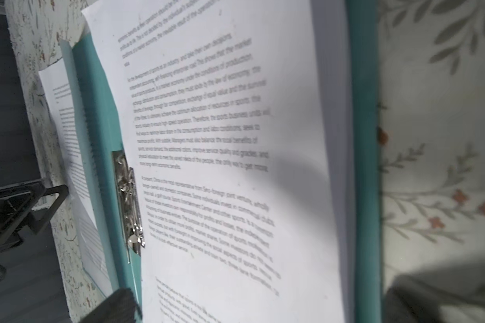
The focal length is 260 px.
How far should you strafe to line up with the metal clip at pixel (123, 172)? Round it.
5 in left

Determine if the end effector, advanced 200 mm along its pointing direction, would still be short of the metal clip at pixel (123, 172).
no

